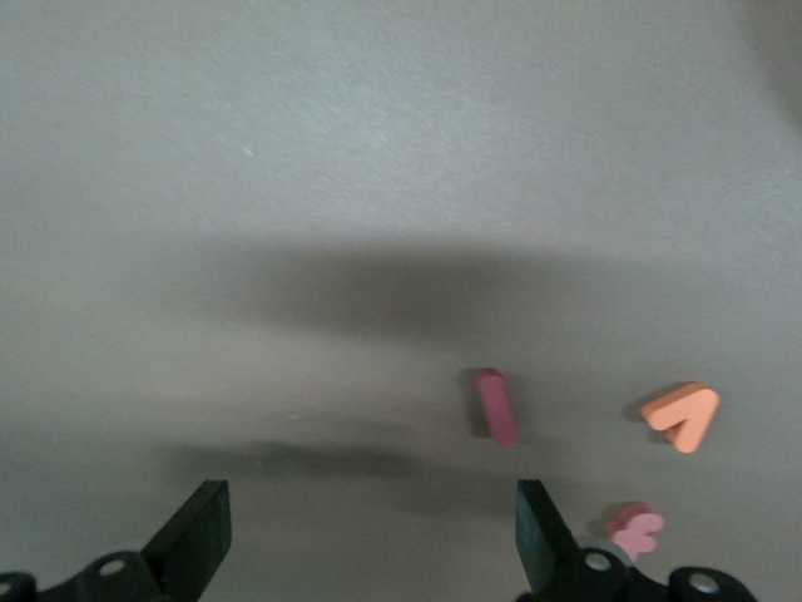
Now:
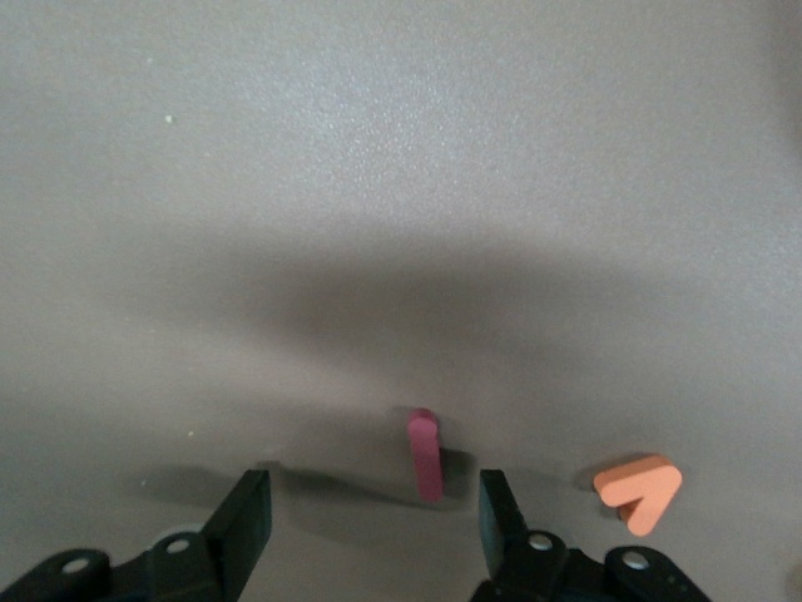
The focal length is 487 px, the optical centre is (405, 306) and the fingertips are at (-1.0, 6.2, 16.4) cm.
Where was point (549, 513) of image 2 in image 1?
[606, 444]
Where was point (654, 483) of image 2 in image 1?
[694, 406]
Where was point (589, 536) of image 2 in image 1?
[641, 460]
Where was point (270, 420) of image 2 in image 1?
[353, 397]
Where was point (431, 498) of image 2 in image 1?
[508, 442]
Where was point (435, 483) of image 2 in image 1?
[510, 429]
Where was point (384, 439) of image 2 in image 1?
[458, 397]
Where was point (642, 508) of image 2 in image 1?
[686, 429]
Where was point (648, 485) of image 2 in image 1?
[689, 409]
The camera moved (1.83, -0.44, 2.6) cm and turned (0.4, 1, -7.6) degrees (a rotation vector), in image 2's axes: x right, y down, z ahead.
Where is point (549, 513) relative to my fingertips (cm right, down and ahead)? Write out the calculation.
Match in image 1: (606, 444)
Lens distortion: small
Without the rotation = (606, 444) rotated by (-0.4, -1, 7.6) degrees = (576, 471)
Disparity in y = 471 - 513 = -42 px
Pixels from centre = 471 - 306 = 165 px
Depth = (focal length · move down - pixels from centre · move ahead) / disparity = (487 · (-0.44) - 165 · 2.6) / (-42) = (-214.28 - 429) / (-42) = -643.28 / (-42) = 15.3 cm
Right of the camera = (x - centre x) · depth / focal length = (549 - 405) · 15.3 / 487 = 4.5 cm
Down from the camera = (y - centre y) · depth / focal length = (513 - 306) · 15.3 / 487 = 6.5 cm
Offset = (right, down, depth) - fingertips = (4.5, 6.5, 15.3) - (-1.0, 6.2, 16.4) = (5.5, 0.3, -1.1) cm
Between the fingers? no
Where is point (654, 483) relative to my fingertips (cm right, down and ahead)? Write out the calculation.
Match in image 1: (694, 406)
Lens distortion: small
Without the rotation = (694, 406) rotated by (-0.4, -1, 7.6) degrees = (667, 445)
Disparity in y = 445 - 483 = -38 px
Pixels from centre = 445 - 306 = 139 px
Depth = (focal length · move down - pixels from centre · move ahead) / disparity = (487 · (-0.44) - 139 · 2.6) / (-38) = (-214.28 - 361.4) / (-38) = -575.68 / (-38) = 15.1 cm
Right of the camera = (x - centre x) · depth / focal length = (654 - 405) · 15.1 / 487 = 7.7 cm
Down from the camera = (y - centre y) · depth / focal length = (483 - 306) · 15.1 / 487 = 5.5 cm
Offset = (right, down, depth) - fingertips = (7.7, 5.5, 15.1) - (-1.0, 6.2, 16.4) = (8.7, -0.7, -1.3) cm
Between the fingers? no
